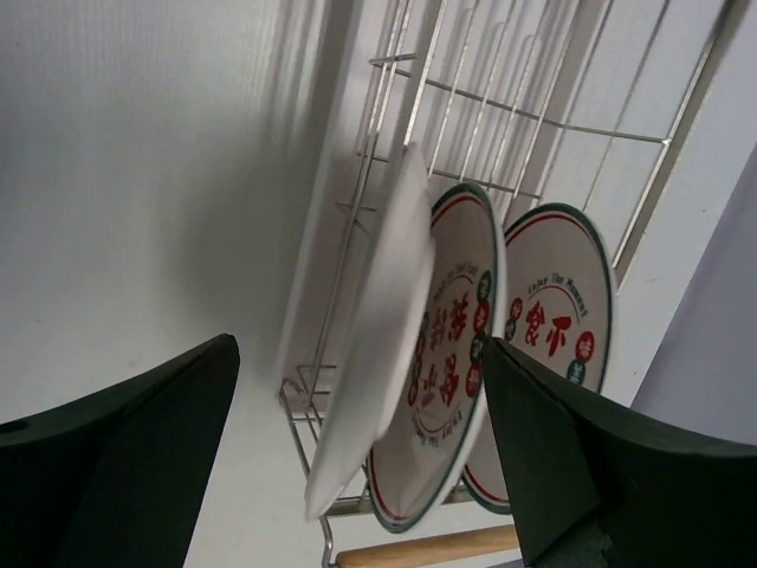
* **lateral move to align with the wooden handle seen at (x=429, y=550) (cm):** 3.7 right
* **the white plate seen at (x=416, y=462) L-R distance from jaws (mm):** 27 right
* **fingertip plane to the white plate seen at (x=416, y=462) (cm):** 0.5
